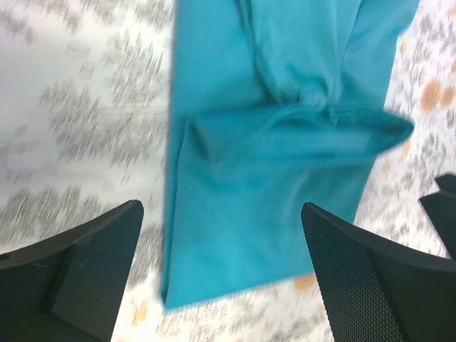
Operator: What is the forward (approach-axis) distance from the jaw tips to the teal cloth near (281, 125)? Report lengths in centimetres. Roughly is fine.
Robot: Approximately 7cm.
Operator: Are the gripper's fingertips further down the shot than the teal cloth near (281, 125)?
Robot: Yes.
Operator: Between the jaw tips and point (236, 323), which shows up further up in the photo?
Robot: The jaw tips.
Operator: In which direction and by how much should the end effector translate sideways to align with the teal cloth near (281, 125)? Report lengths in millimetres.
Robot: Right 42mm.
